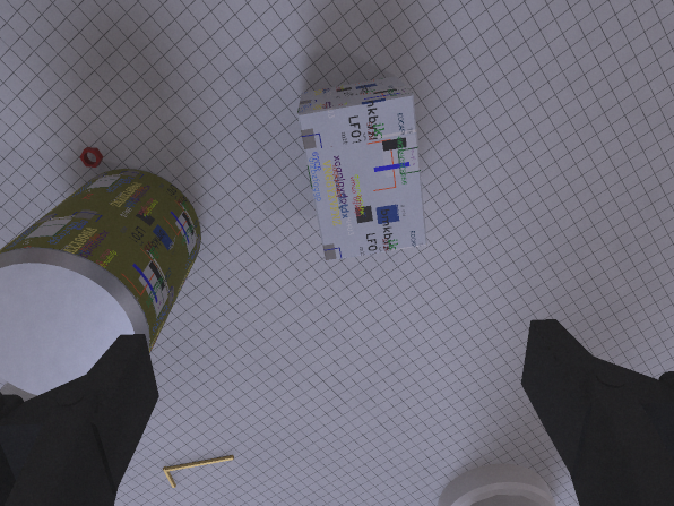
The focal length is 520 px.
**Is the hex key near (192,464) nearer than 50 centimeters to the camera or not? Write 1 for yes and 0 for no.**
1

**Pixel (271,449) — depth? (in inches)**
Pixel (271,449) sits about 15.1 inches away.

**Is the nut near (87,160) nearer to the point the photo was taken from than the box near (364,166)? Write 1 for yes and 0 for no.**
0

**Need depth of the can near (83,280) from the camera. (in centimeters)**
Close to 19.3 centimeters.

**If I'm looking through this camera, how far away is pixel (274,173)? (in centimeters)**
Looks like 29.0 centimeters.

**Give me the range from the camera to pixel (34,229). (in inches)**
Close to 8.3 inches.

